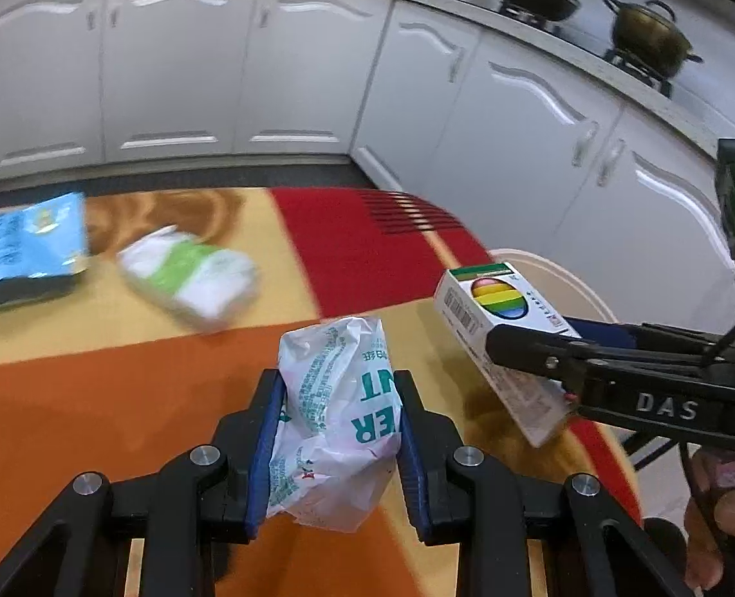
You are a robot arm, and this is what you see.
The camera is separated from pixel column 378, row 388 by 105 millimetres.
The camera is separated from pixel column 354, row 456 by 95 millimetres.
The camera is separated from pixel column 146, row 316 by 209 millimetres.
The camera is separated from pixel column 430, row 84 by 1030 millimetres.
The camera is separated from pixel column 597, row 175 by 672 millimetres.
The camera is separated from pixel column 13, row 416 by 137 millimetres.
